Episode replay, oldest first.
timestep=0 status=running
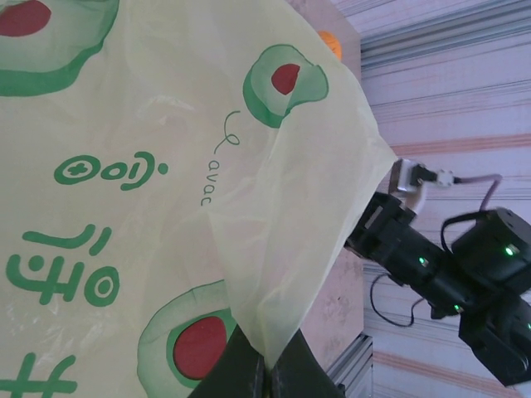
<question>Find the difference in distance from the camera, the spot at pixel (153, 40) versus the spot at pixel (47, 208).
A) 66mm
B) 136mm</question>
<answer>A</answer>
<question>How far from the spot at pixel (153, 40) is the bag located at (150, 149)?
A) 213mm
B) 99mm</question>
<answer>B</answer>
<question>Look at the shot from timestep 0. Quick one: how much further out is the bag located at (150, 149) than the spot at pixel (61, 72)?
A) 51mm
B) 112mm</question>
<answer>A</answer>
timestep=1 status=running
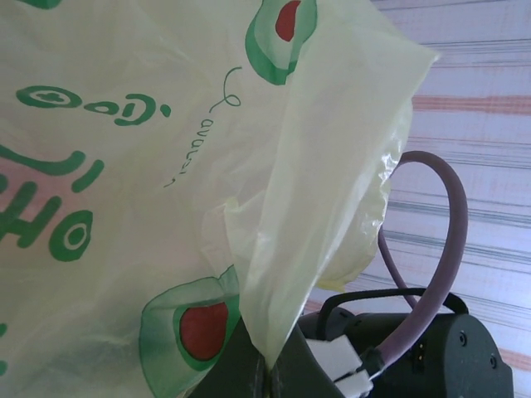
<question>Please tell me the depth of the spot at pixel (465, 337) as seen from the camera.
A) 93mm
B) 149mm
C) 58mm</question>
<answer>B</answer>
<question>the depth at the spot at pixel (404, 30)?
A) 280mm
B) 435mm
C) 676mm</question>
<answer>C</answer>
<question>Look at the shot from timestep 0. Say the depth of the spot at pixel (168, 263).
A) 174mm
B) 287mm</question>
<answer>B</answer>
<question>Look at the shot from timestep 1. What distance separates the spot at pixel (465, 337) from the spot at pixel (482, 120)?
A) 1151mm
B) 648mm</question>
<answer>B</answer>
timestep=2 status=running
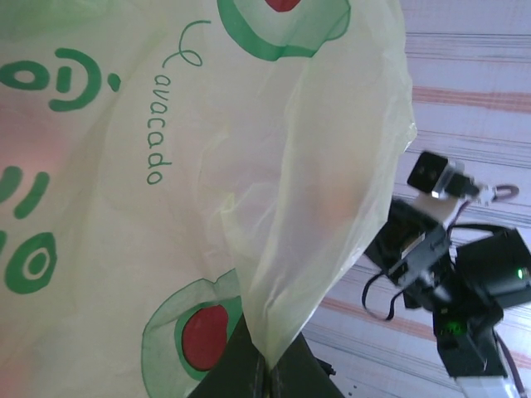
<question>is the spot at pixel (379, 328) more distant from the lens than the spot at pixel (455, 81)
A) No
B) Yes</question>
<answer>B</answer>
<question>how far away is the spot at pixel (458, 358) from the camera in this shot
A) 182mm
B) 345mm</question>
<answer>B</answer>
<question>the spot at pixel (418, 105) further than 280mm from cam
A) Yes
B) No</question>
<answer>A</answer>
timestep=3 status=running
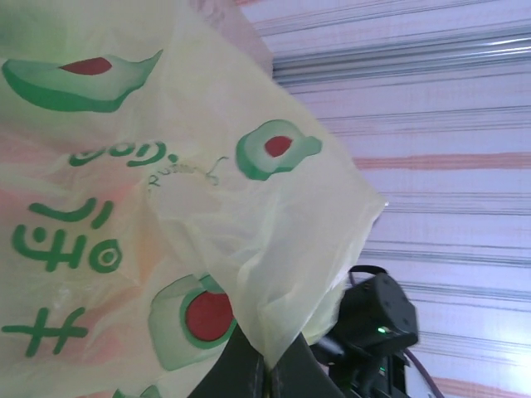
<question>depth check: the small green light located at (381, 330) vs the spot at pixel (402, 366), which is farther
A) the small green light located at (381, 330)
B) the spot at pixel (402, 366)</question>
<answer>B</answer>
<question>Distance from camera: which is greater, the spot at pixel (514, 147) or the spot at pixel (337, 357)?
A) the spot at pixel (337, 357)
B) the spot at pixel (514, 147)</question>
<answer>B</answer>
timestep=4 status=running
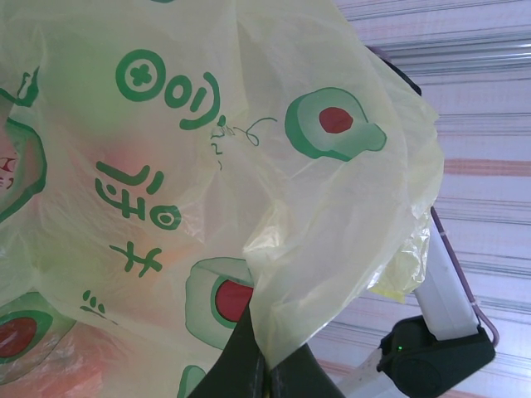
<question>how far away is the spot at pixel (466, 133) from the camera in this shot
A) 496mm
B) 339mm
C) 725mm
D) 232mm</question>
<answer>C</answer>
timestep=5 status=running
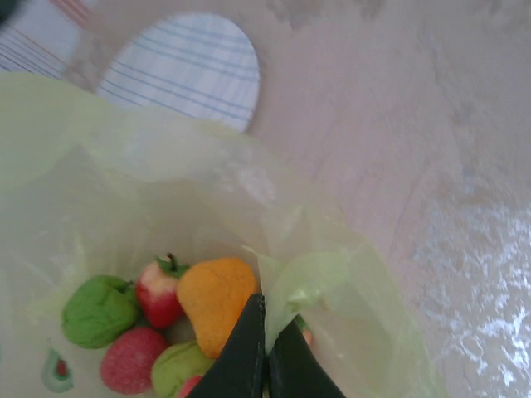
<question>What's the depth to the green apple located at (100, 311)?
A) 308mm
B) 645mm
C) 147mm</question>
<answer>A</answer>
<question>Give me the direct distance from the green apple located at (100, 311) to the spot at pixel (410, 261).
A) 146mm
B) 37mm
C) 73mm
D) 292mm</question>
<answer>D</answer>
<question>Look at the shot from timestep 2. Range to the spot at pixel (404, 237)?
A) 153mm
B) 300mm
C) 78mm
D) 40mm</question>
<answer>B</answer>
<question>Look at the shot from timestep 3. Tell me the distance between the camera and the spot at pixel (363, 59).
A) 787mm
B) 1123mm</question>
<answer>A</answer>
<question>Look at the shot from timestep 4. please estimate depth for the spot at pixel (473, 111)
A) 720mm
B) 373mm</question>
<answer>A</answer>
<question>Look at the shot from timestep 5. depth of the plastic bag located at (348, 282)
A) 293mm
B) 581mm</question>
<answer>A</answer>
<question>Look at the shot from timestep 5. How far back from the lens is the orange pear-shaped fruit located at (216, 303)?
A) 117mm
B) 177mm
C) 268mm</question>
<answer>C</answer>
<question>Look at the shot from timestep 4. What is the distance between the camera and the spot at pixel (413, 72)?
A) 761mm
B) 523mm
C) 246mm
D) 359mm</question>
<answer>A</answer>
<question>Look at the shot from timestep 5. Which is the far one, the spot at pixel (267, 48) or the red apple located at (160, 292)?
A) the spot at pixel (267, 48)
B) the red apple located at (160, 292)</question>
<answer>A</answer>
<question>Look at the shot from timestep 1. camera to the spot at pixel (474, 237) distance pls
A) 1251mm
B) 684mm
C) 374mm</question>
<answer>B</answer>
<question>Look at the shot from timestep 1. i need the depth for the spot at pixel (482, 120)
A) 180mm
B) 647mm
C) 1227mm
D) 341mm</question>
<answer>B</answer>
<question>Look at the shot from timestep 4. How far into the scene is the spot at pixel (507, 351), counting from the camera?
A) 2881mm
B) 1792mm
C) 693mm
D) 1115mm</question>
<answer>C</answer>
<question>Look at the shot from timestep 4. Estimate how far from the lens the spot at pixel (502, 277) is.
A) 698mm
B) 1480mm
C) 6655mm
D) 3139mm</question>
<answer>A</answer>
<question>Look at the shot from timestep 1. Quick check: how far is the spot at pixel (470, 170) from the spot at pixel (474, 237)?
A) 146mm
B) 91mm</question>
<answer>A</answer>
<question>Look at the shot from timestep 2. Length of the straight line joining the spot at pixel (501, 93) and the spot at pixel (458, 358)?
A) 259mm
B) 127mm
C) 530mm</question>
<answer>C</answer>
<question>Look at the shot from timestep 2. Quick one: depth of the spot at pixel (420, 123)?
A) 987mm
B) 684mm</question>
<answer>B</answer>
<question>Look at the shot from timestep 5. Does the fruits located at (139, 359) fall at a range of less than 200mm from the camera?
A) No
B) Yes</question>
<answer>A</answer>
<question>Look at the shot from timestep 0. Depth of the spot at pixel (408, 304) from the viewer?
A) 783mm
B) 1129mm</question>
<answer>A</answer>
